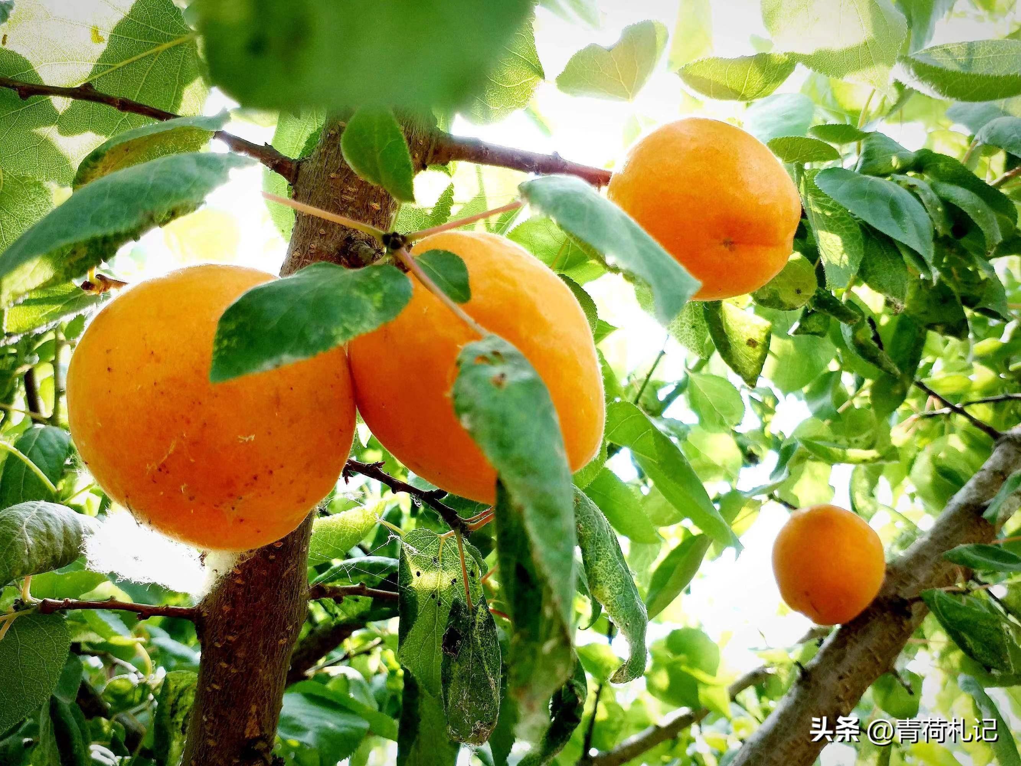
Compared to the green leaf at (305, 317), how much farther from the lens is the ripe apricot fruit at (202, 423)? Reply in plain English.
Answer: Just about 2.7 centimeters.
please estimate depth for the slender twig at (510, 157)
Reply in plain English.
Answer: It's about 25.5 centimeters away.
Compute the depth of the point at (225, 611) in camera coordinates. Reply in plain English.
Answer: I'd say 24.6 centimeters.
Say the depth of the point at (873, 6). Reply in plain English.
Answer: Maybe 25.0 centimeters.
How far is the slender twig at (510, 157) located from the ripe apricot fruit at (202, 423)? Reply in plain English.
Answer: About 10.7 centimeters apart.
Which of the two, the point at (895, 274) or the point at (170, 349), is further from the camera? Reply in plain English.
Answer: The point at (895, 274) lies farther out.
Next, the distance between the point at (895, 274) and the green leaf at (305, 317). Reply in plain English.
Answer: Estimated: 19.7 centimeters.
